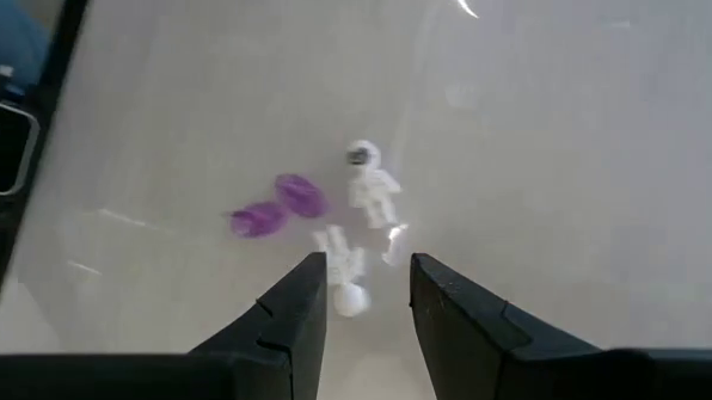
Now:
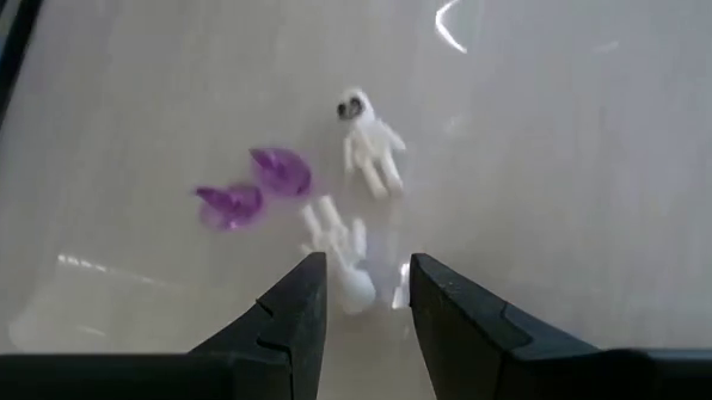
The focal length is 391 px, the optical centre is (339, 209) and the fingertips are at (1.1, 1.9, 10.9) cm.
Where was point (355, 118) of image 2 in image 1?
[361, 166]
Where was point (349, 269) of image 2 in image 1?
[349, 285]
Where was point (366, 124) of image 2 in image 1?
[370, 173]
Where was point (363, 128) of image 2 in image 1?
[368, 175]
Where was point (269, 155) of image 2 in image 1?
[290, 185]
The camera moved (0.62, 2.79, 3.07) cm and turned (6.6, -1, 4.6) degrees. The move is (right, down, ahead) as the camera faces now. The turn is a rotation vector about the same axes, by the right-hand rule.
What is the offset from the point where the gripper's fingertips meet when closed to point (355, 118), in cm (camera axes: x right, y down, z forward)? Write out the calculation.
In image 1: (361, 166)
Lens distortion: small
Without the rotation = (361, 166) rotated by (-6.6, 1, -4.6) degrees = (366, 209)
Shift in y = 209 − 118 = 91 px
Pixels from centre = 209 − 209 = 0 px
Depth = (focal length × move down − pixels from centre × move ahead) / shift = (391 × 2.79 − 0 × 3.07) / 91 = (1090.89 − 0) / 91 = 1090.89 / 91 = 12.0 cm
Right of the camera = (x − centre x) × depth / focal length = (355 − 339) × 12.0 / 391 = 0.5 cm
Down from the camera = (y − centre y) × depth / focal length = (118 − 209) × 12.0 / 391 = -2.8 cm
Offset = (right, down, depth) − fingertips = (0.5, -2.8, 12.0) − (1.1, 1.9, 10.9) = (-0.6, -4.7, 1.1) cm
Between the fingers? no
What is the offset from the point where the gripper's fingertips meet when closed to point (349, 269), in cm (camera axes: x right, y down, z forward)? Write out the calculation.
In image 1: (349, 285)
Lens distortion: small
Without the rotation = (349, 285) rotated by (-6.6, 1, -4.6) degrees = (364, 332)
Shift in y = 332 − 269 = 63 px
Pixels from centre = 332 − 209 = 123 px
Depth = (focal length × move down − pixels from centre × move ahead) / shift = (391 × 2.79 − 123 × 3.07) / 63 = (1090.89 − 377.61) / 63 = 713.28 / 63 = 11.3 cm
Right of the camera = (x − centre x) × depth / focal length = (349 − 339) × 11.3 / 391 = 0.3 cm
Down from the camera = (y − centre y) × depth / focal length = (269 − 209) × 11.3 / 391 = 1.7 cm
Offset = (right, down, depth) − fingertips = (0.3, 1.7, 11.3) − (1.1, 1.9, 10.9) = (-0.8, -0.2, 0.4) cm
Between the fingers? yes
